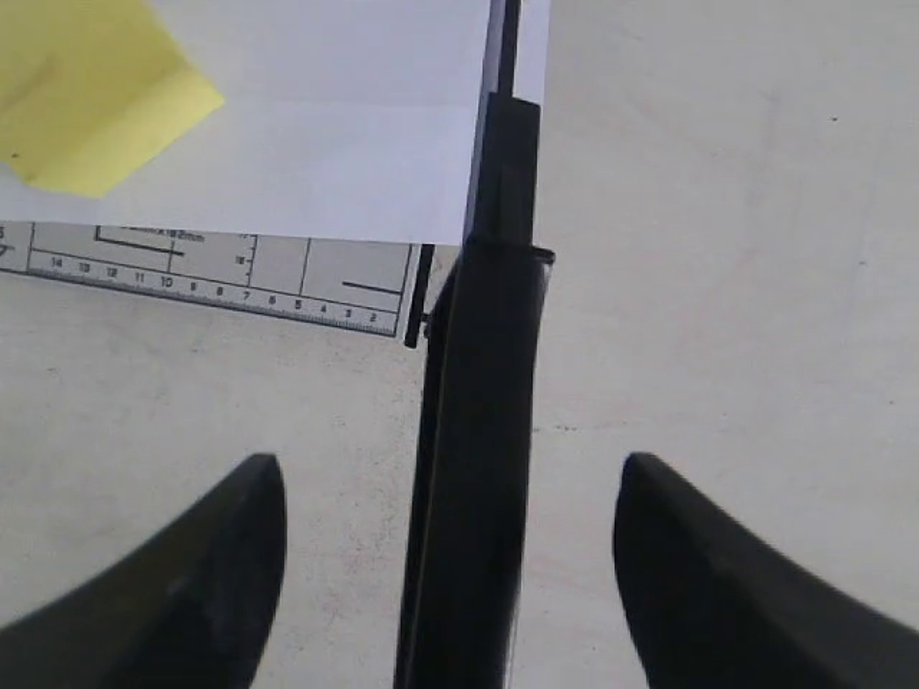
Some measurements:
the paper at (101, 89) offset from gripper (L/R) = 10.3 cm left
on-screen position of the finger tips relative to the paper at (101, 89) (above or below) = below
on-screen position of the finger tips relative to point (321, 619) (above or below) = above
